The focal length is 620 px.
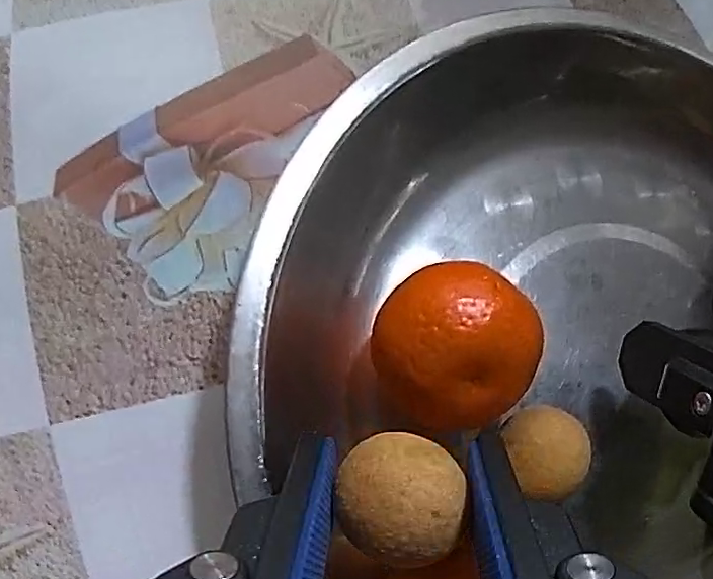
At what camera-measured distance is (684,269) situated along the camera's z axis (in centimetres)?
18.8

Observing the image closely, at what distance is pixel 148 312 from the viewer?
0.155 meters

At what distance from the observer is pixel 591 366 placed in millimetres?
172

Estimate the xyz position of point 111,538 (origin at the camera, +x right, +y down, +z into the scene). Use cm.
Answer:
(-6.1, 6.1, 13.7)

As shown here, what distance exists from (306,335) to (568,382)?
7.9 centimetres

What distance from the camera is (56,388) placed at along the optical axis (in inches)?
5.71

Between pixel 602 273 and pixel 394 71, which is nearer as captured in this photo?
pixel 394 71

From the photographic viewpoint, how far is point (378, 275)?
6.47 inches

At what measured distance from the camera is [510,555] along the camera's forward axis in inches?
3.25

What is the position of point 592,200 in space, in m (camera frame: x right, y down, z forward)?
(0.076, -0.029, 0.188)

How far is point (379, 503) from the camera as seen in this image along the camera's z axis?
0.107 metres

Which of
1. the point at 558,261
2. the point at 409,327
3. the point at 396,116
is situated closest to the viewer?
the point at 409,327

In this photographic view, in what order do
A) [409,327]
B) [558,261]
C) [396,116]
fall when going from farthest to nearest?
1. [558,261]
2. [396,116]
3. [409,327]

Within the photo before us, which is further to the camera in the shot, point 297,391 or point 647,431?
point 647,431

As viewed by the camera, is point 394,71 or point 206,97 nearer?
point 394,71

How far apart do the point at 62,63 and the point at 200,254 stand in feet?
0.258

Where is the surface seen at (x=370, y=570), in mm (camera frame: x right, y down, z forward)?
(3, 67, 138)

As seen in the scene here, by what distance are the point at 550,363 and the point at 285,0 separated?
0.467 ft

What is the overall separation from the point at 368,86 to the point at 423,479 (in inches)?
3.68

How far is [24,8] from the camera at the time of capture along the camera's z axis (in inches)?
6.72

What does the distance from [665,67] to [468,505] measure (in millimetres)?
156

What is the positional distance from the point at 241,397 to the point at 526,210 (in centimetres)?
10.6

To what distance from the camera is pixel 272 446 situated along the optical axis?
0.406 ft
